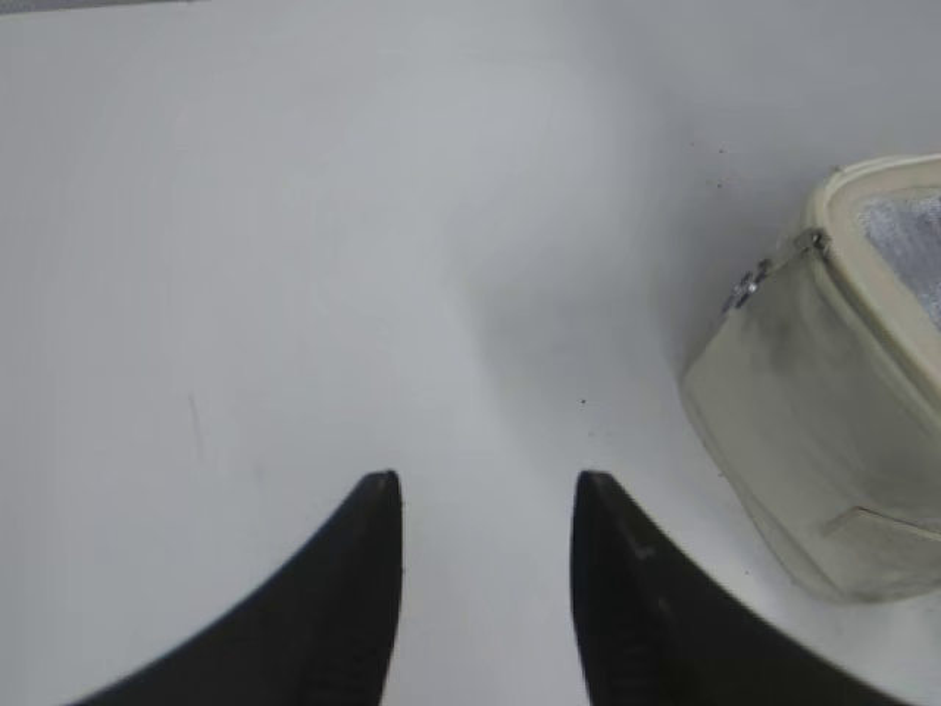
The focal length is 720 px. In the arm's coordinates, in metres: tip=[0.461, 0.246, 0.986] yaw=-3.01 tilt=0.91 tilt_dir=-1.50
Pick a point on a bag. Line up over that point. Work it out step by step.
Bag: pixel (824, 397)
Where the gripper would land: (436, 676)
Error right in the image ≈ 0.135 m
Error up in the image ≈ 0.086 m
Image right, in the arm's axes = (cos(yaw), sin(yaw)) = (cos(-3.01), sin(-3.01)) = (-0.991, -0.131)
Image up, in the arm's axes = (-sin(yaw), cos(yaw)) = (0.131, -0.991)
Move = error right * image right + error up * image up = 0.135 * (-0.991, -0.131) + 0.086 * (0.131, -0.991) = (-0.123, -0.103) m
New position = tip + move = (0.461, 0.246) + (-0.123, -0.103) = (0.338, 0.143) m
Length of the move = sqrt((-0.123)^2 + (-0.103)^2) = 0.160 m
Lined up already (within 0.02 m)? 0.160 >= 0.02, so no
